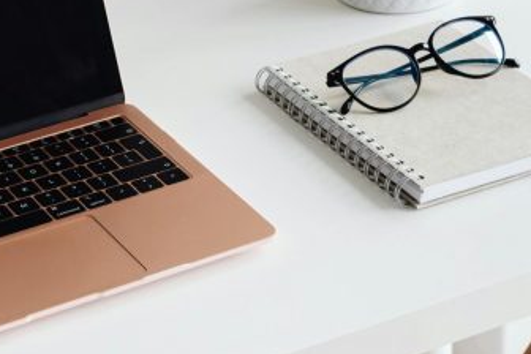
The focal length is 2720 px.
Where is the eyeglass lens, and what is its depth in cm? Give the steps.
Pixel: (381, 78)
Edges: (342, 73), (416, 81)
Size in the image = sqrt((416 - 342)**2 + (81 - 73)**2) = 74 px
Actual size ~ 5.6 cm
Depth = focal length * actual size / size in the image = 2720 * 5.6 / 74 = 205.8 cm
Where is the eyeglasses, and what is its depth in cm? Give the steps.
Pixel: (410, 64)
Edges: (329, 86), (501, 38)
Size in the image = sqrt((501 - 329)**2 + (86 - 38)**2) = 179 px
Actual size ~ 13.4 cm
Depth = focal length * actual size / size in the image = 2720 * 13.4 / 179 = 203.6 cm
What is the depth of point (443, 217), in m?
1.890
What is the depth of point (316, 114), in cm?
198.9
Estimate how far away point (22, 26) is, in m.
2.031
